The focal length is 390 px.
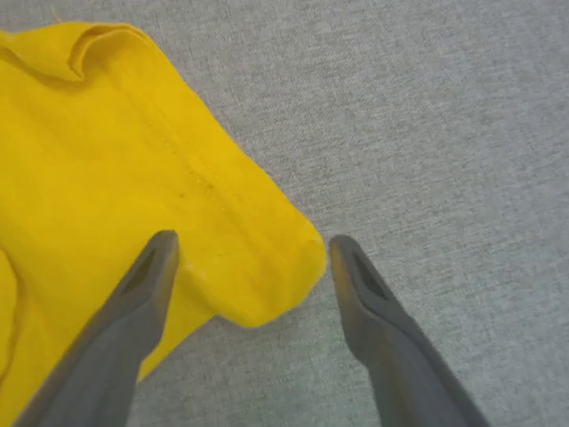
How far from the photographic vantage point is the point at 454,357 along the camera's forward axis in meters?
0.119

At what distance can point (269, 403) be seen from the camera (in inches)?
4.15

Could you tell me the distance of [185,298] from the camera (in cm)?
11.1

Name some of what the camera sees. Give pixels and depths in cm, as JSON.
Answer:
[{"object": "garment", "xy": [51, 161], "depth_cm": 11.3}]

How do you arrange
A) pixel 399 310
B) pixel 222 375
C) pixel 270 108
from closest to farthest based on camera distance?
pixel 399 310 < pixel 222 375 < pixel 270 108

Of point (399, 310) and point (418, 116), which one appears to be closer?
point (399, 310)

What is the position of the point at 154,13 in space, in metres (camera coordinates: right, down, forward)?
(-0.046, -0.071, 0.131)

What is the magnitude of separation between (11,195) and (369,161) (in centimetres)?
11.2

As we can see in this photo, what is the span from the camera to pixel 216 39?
13.0 cm

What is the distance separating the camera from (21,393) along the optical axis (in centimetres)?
10.1

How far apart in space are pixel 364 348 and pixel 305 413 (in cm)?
3.5

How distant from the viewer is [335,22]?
13.9 cm

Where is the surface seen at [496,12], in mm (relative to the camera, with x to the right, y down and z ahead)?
(80, -76, 151)

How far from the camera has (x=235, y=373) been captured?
0.348 feet

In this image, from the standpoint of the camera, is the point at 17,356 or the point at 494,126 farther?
the point at 494,126

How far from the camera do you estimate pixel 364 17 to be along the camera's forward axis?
14.1cm

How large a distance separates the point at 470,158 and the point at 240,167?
3.01 inches

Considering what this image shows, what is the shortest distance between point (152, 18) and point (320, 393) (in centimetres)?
13.3
